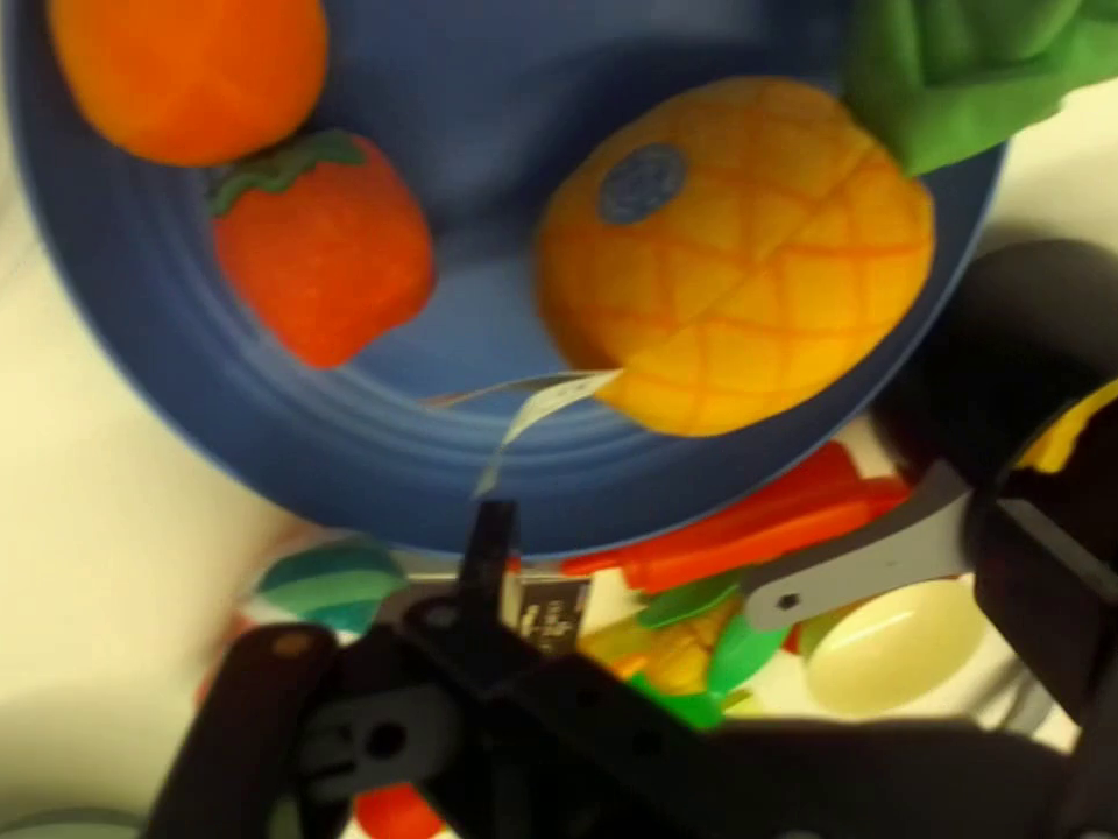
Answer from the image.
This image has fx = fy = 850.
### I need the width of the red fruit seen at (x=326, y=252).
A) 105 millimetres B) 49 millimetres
B)

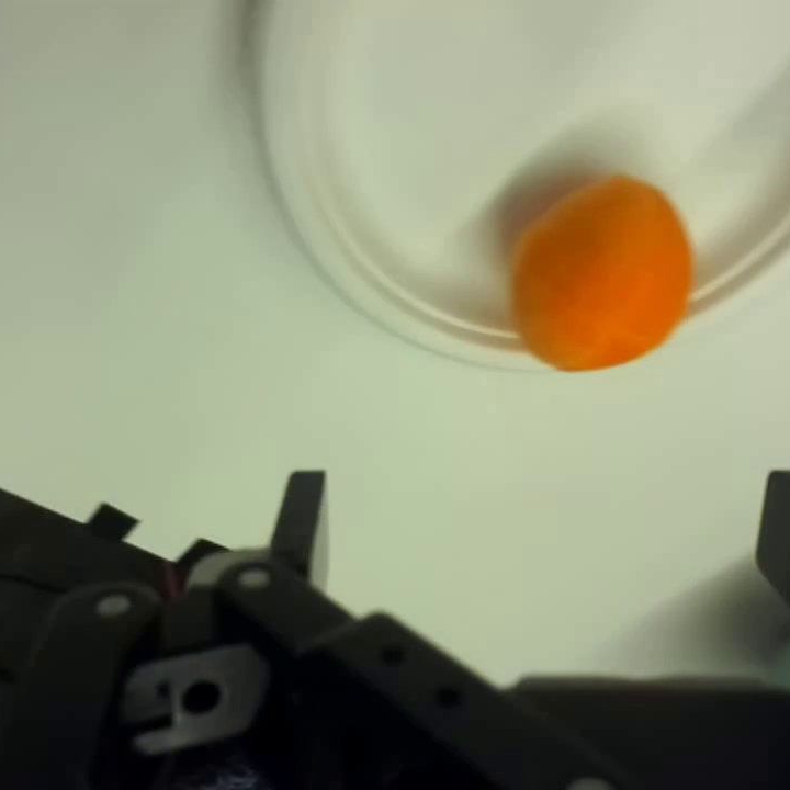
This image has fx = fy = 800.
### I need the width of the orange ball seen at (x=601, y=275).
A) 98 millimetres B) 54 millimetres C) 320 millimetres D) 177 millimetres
B)

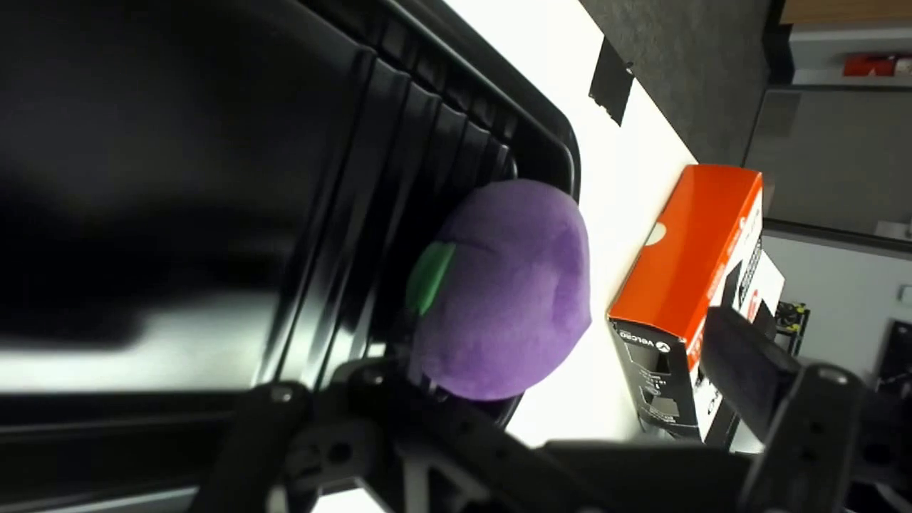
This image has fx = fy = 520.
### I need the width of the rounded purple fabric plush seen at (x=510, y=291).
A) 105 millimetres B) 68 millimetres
B)

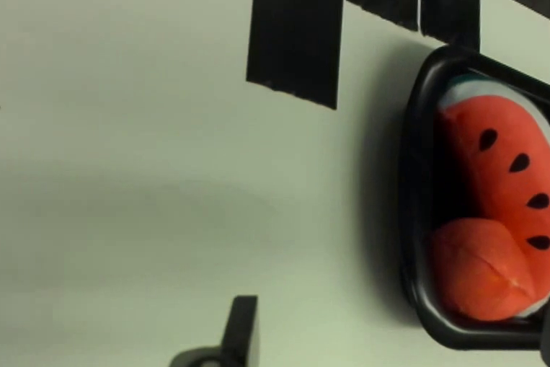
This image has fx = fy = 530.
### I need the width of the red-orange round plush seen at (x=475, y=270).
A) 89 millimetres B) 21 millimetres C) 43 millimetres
C)

